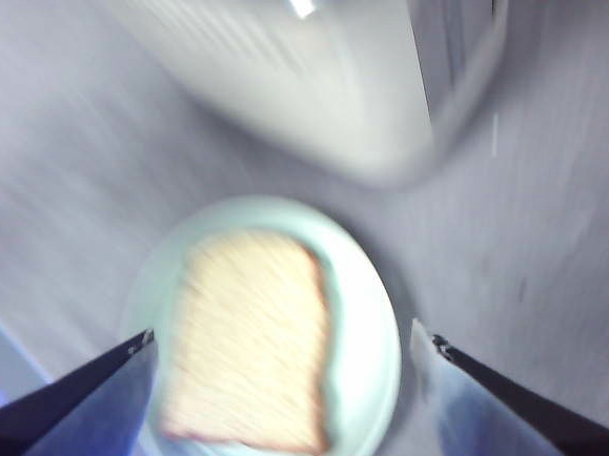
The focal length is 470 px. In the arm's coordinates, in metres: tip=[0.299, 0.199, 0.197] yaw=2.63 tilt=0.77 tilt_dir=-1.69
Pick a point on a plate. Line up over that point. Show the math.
Plate: at (365, 340)
Spot straight below the gripper: (396, 392)
Error right in the image ~ -0.017 m
Error up in the image ~ 0.033 m
Image right, in the arm's axes = (cos(yaw), sin(yaw)) = (cos(2.63), sin(2.63)) = (-0.872, 0.490)
Image up, in the arm's axes = (-sin(yaw), cos(yaw)) = (-0.490, -0.872)
Move = error right * image right + error up * image up = -0.017 * (-0.872, 0.490) + 0.033 * (-0.490, -0.872) = (-0.001, -0.037) m
Goal = tip + move = (0.299, 0.199) + (-0.001, -0.037) = (0.298, 0.162) m
Length of the move = sqrt((-0.001)**2 + (-0.037)**2) = 0.037 m
Lined up before the move (within 0.02 m)? 0.037 >= 0.02, so no
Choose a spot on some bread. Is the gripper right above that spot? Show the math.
Bread: at (222, 320)
Spot straight below the gripper: (396, 392)
Error right in the image ~ -0.118 m
Error up in the image ~ 0.049 m
Image right, in the arm's axes = (cos(yaw), sin(yaw)) = (cos(2.63), sin(2.63)) = (-0.872, 0.490)
Image up, in the arm's axes = (-sin(yaw), cos(yaw)) = (-0.490, -0.872)
Move = error right * image right + error up * image up = -0.118 * (-0.872, 0.490) + 0.049 * (-0.490, -0.872) = (0.079, -0.101) m
Goal = tip + move = (0.299, 0.199) + (0.079, -0.101) = (0.378, 0.098) m
Length of the move = sqrt(0.079**2 + (-0.101)**2) = 0.128 m
Lined up (within 0.02 m)? 0.128 >= 0.02, so no
